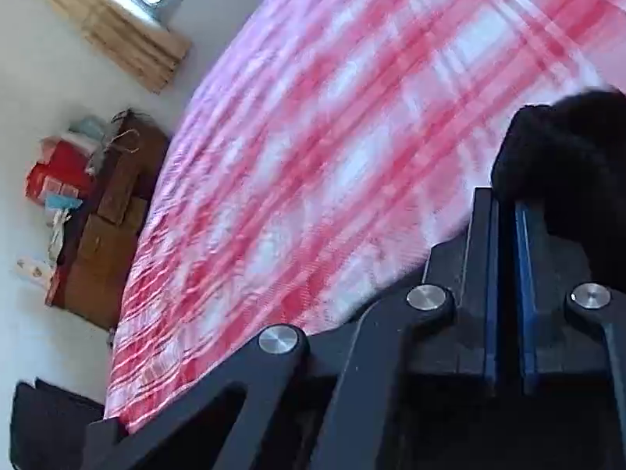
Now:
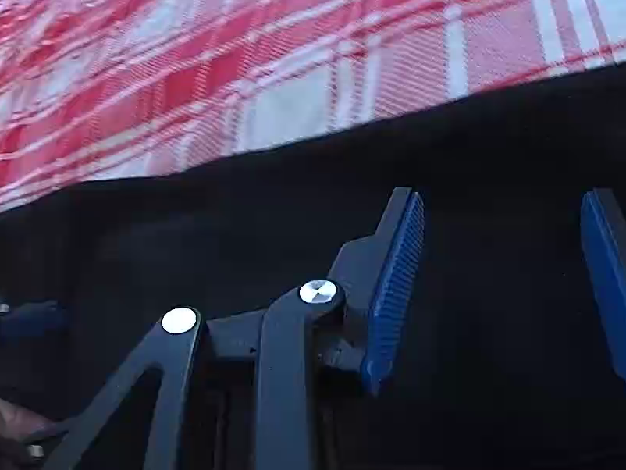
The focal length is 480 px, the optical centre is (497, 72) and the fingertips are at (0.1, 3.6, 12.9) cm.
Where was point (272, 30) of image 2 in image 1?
[335, 244]
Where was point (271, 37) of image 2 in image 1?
[335, 250]
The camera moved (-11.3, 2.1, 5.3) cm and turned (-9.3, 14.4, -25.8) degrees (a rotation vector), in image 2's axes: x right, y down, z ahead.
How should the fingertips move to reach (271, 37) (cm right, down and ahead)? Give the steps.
Same point in image 1: (335, 250)
Lens distortion: too large to triangulate
Depth ≈ 25.8 cm
Right of the camera ≈ -13.2 cm
Down from the camera ≈ -2.1 cm
Offset = (right, down, depth) − fingertips = (-13.2, -2.1, 25.8) − (0.1, 3.6, 12.9) = (-13.3, -5.7, 12.9) cm
Would closing now pinch that exact spot? no
